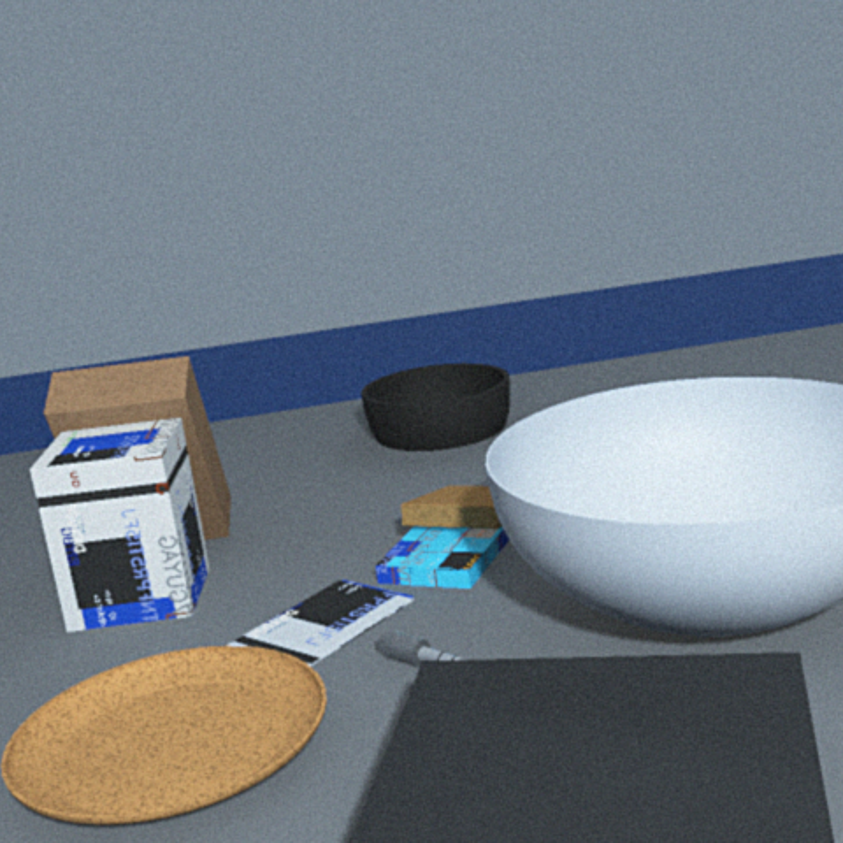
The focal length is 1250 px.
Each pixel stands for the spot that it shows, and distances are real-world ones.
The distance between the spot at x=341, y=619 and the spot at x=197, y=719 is 10.5 cm.
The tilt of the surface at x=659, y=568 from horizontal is 80 deg.
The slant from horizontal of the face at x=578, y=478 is 59 deg.
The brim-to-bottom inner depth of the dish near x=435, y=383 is 3.2 cm.
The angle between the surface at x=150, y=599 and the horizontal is 90 deg.
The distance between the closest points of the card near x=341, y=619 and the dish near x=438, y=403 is 20.8 cm.
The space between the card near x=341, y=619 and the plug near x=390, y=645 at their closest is 2.4 cm.
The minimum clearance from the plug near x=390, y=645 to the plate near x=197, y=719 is 3.8 cm.
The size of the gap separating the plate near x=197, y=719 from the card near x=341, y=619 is 1.2 cm.
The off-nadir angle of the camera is 73 deg.
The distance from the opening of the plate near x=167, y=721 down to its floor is 1.0 cm.
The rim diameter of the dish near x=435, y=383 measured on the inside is 10.1 cm.
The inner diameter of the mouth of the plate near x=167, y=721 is 13.0 cm.
